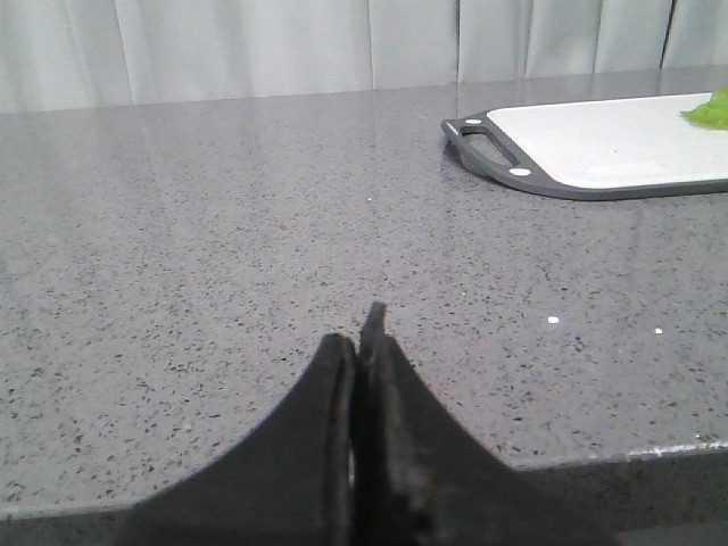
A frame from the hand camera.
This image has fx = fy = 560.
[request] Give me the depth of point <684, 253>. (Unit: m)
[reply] ~0.303 meters.
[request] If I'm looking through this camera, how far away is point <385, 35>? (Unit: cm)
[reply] ~71.8 centimeters.
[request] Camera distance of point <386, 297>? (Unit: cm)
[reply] ~27.9 centimeters.
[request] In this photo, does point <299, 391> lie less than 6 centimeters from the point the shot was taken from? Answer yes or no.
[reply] No.
